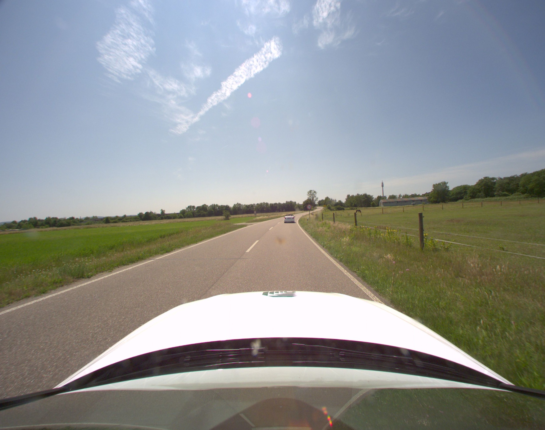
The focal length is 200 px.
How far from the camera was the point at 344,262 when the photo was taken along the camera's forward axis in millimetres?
6194

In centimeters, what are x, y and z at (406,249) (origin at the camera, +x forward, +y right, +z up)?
(696, 443, -121)

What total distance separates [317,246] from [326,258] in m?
2.68

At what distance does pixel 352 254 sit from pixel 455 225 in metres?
15.8

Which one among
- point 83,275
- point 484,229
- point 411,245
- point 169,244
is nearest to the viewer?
point 83,275

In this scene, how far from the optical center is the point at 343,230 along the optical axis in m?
13.1

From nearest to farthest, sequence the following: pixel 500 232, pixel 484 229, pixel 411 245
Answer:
pixel 411 245 → pixel 500 232 → pixel 484 229

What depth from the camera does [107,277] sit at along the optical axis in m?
5.37

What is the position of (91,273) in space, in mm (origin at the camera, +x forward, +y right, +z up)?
(5416, -4896, -1579)

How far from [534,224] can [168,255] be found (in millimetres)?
23126

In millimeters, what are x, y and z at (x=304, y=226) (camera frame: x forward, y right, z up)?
(20422, 2872, -1302)

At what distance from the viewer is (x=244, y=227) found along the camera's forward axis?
928 inches

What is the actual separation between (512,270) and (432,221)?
20.0 m

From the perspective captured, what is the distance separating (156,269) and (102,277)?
1206 millimetres

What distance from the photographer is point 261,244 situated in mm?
10379

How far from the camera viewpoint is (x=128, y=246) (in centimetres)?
1413

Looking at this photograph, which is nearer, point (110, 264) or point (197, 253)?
point (110, 264)

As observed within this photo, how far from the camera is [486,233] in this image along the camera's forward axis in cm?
1139

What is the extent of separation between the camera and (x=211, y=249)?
31.3 feet

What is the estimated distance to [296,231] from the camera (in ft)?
57.8

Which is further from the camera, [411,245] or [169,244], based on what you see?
[169,244]

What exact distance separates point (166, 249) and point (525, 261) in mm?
12486

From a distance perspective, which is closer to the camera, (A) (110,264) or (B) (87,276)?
(B) (87,276)
